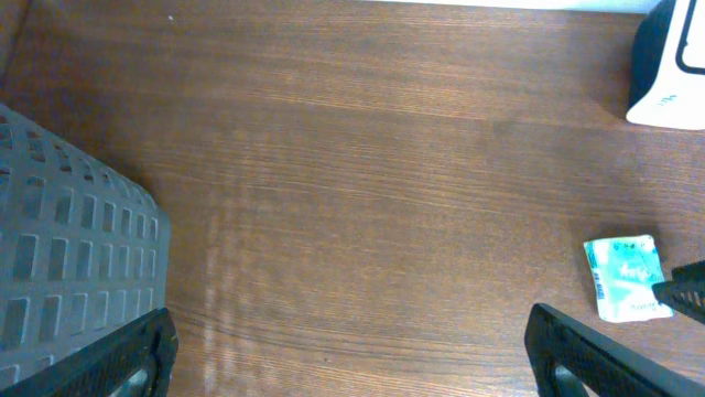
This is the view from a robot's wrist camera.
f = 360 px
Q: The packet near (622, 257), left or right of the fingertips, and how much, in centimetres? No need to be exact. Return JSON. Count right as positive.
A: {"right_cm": 25}
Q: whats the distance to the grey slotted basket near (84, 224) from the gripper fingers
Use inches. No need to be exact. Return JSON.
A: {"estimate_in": 10}
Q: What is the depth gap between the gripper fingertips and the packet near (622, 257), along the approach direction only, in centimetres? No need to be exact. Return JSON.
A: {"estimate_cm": 20}
